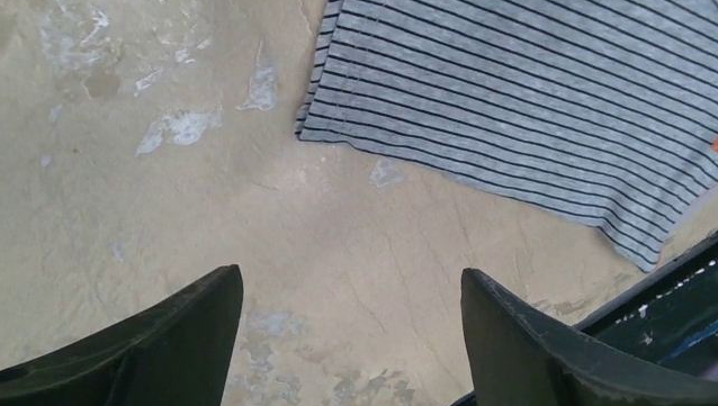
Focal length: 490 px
1. Can you tell how far point (429,109) is from the camera? [centimeters]
22.0
2. what is distance between point (160,190) and point (317,238)
[centimeters]
7.8
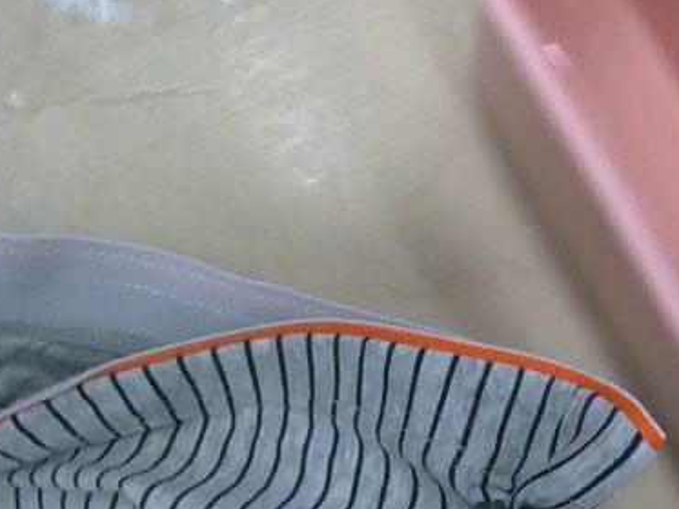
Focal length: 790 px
3. Can you tell how far point (57,415) is from the camera? [centimeters]
20.2
4. what is distance between point (75,228) and point (292,222)
[centimeters]
5.9
